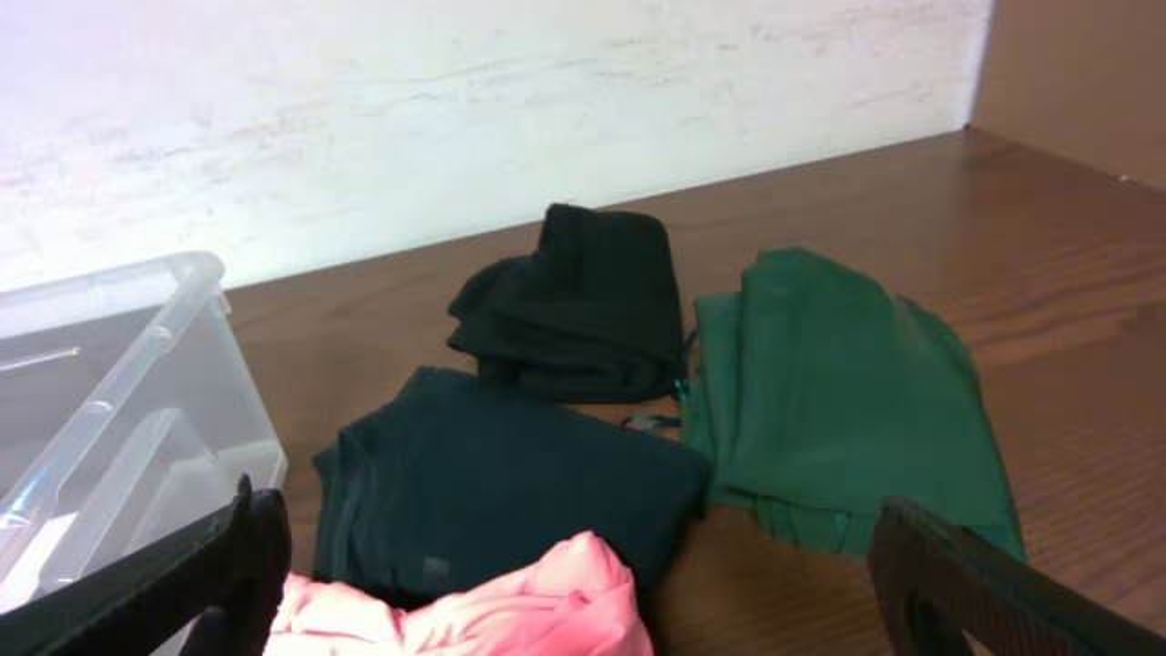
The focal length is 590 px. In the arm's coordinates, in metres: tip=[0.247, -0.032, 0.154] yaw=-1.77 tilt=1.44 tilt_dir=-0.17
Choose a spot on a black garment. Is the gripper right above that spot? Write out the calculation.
Black garment: pixel (569, 330)
Spot straight below the gripper: below the image
Offset right in the image ≈ -0.028 m
Offset up in the image ≈ 0.226 m
Image right, in the arm's axes = (cos(yaw), sin(yaw)) = (cos(-1.77), sin(-1.77)) = (-0.198, -0.980)
Image up, in the arm's axes = (-sin(yaw), cos(yaw)) = (0.980, -0.198)
Move = offset right × image right + offset up × image up = -0.028 × (-0.198, -0.980) + 0.226 × (0.980, -0.198) = (0.227, -0.017) m
Goal = tip + move = (0.247, -0.032) + (0.227, -0.017) = (0.474, -0.049) m
Distance to move = √(0.227² + (-0.017)²) = 0.228 m
Lined up (within 0.02 m)? 0.228 ≥ 0.02, so no
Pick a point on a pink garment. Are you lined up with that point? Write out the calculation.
Pink garment: pixel (552, 609)
Spot straight below the gripper: below the image
Offset right in the image ≈ -0.032 m
Offset up in the image ≈ 0.060 m
Image right, in the arm's axes = (cos(yaw), sin(yaw)) = (cos(-1.77), sin(-1.77)) = (-0.198, -0.980)
Image up, in the arm's axes = (-sin(yaw), cos(yaw)) = (0.980, -0.198)
Move = offset right × image right + offset up × image up = -0.032 × (-0.198, -0.980) + 0.060 × (0.980, -0.198) = (0.065, 0.019) m
Goal = tip + move = (0.247, -0.032) + (0.065, 0.019) = (0.312, -0.013) m
Distance to move = √(0.065² + 0.019²) = 0.068 m
Lined up (within 0.02 m)? 0.068 ≥ 0.02, so no
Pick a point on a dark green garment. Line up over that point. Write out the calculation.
Dark green garment: pixel (835, 418)
Spot straight below the gripper: below the image
Offset right in the image ≈ 0.092 m
Offset up in the image ≈ 0.139 m
Image right, in the arm's axes = (cos(yaw), sin(yaw)) = (cos(-1.77), sin(-1.77)) = (-0.198, -0.980)
Image up, in the arm's axes = (-sin(yaw), cos(yaw)) = (0.980, -0.198)
Move = offset right × image right + offset up × image up = 0.092 × (-0.198, -0.980) + 0.139 × (0.980, -0.198) = (0.118, -0.118) m
Goal = tip + move = (0.247, -0.032) + (0.118, -0.118) = (0.365, -0.150) m
Distance to move = √(0.118² + (-0.118)²) = 0.167 m
Lined up already (within 0.02 m)? 0.167 ≥ 0.02, so no
